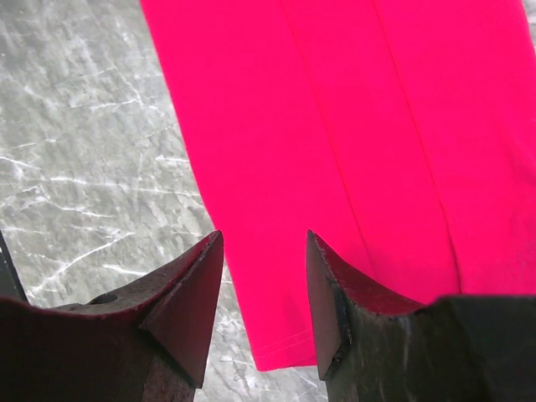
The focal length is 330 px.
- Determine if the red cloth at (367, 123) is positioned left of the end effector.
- no
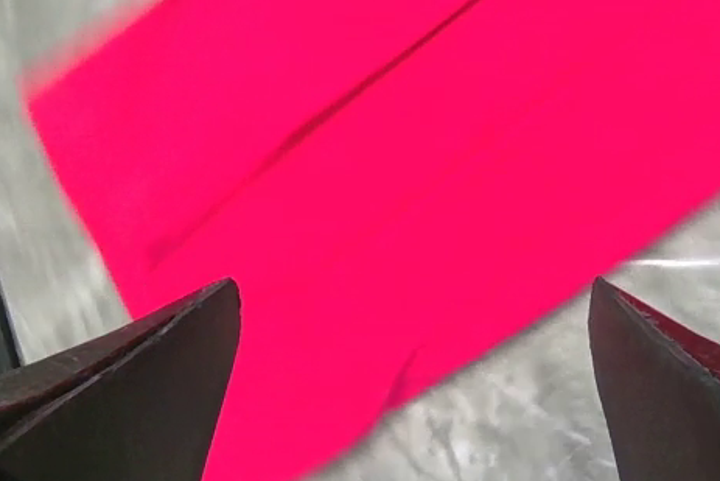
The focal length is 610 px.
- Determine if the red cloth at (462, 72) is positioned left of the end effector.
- no
